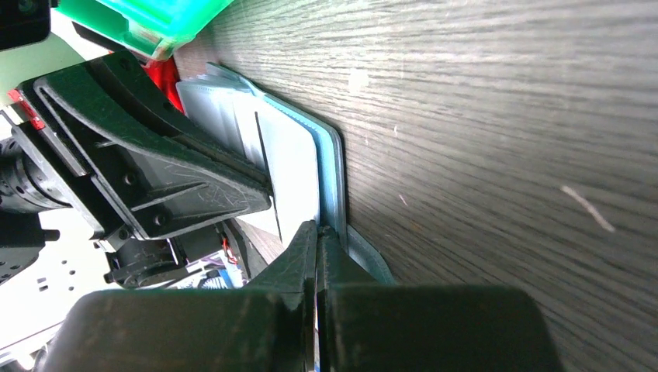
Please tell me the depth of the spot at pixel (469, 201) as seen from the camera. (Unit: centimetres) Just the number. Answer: 7.7
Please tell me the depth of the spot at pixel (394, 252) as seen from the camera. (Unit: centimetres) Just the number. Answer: 11.3
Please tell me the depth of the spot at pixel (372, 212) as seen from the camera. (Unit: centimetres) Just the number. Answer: 11.7
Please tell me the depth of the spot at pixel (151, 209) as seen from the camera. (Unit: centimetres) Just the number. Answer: 19.6
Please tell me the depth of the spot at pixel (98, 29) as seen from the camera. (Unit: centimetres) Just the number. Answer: 21.4
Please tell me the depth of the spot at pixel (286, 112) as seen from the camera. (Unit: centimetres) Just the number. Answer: 14.0
